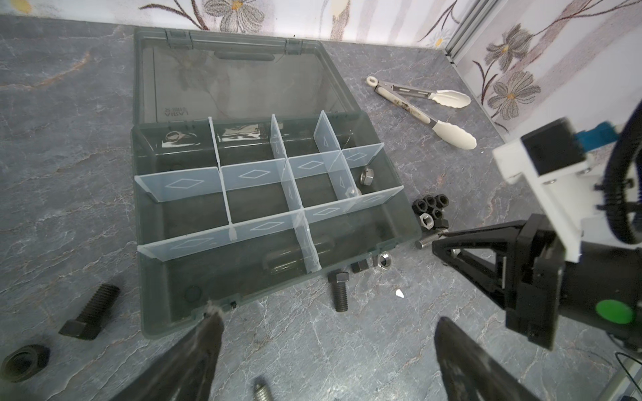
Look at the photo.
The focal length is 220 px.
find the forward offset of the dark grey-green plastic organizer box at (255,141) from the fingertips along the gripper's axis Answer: Roughly 0.258 meters.
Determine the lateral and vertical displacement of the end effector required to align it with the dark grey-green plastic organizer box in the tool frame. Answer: Go 0.099 meters left and 0.013 meters up.
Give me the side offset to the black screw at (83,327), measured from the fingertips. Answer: Probably 0.197 meters left.
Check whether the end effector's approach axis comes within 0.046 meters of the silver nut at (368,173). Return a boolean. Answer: False
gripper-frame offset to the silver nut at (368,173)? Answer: You'd move 0.064 meters right, 0.030 meters down and 0.249 meters forward.
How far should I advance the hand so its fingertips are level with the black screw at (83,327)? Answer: 0.059 meters more.
